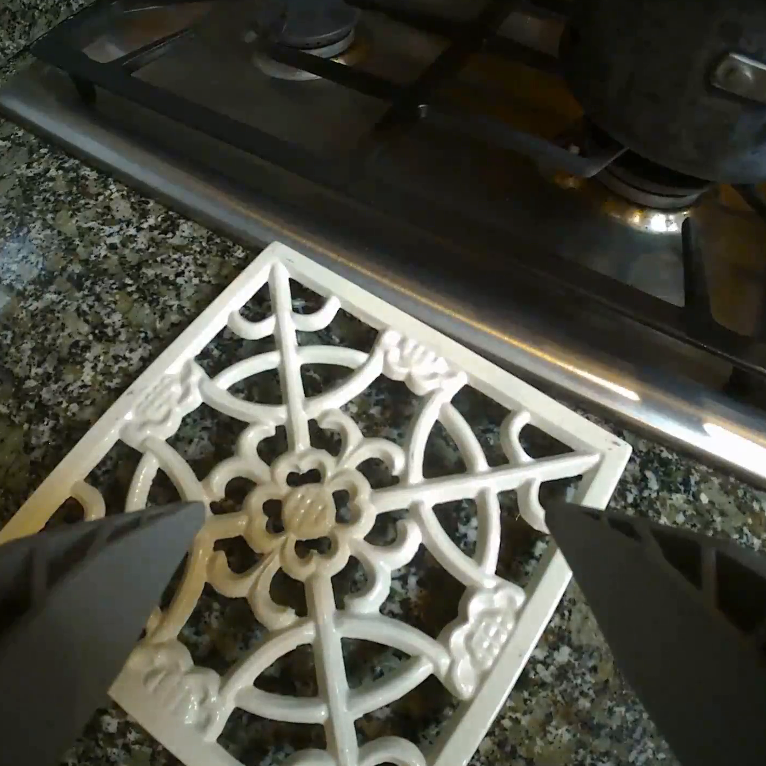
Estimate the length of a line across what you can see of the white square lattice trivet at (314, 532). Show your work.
Actual span ≈ 17.0 cm
Endpoints: (167, 747), (448, 338)
Span in pixels = √((448 - 167)² + (747 - 338)²) = 496 px
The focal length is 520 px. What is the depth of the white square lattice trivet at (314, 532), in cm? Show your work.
Distance = focal length × actual span / span in pixels = 520 × 17.0 / 496 = 17.8 cm
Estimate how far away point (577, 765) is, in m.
0.16
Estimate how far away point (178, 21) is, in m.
0.31
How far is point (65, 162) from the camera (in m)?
0.28
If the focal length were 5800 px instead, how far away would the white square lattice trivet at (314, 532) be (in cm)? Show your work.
Distance = focal length × actual span / span in pixels = 5800 × 17.0 / 496 = 198.8 cm
